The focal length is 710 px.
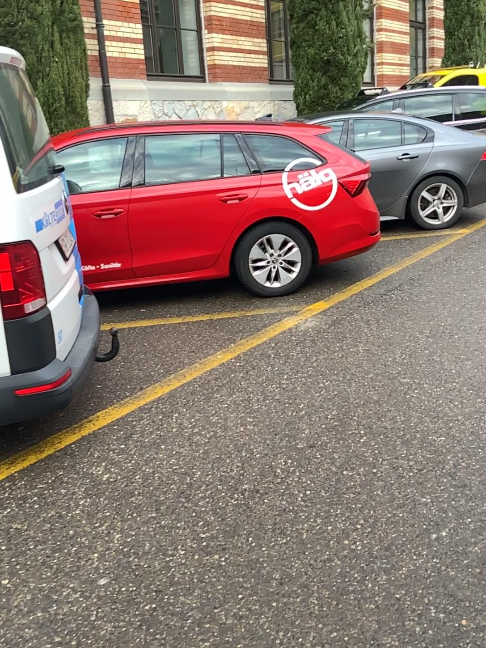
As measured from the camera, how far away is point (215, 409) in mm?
3777

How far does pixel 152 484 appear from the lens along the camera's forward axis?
3.10m

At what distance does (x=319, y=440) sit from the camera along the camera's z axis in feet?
11.1

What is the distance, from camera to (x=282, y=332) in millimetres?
4918

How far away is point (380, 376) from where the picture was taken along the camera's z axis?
161 inches

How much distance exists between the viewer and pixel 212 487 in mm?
3031

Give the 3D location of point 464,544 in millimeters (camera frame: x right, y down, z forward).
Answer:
(779, 774, 2525)

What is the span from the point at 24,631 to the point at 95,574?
12.0 inches

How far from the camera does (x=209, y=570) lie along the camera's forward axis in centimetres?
250

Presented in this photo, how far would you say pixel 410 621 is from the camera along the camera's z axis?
2192 millimetres

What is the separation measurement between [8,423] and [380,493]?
1945 mm

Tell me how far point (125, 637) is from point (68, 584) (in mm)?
368

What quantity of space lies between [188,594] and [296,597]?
353 millimetres

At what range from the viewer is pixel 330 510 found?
2793 mm

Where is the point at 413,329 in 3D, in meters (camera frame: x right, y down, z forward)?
(1.17, 0.04, 4.83)

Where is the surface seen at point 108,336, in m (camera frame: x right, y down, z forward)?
(-0.94, 0.08, 5.03)
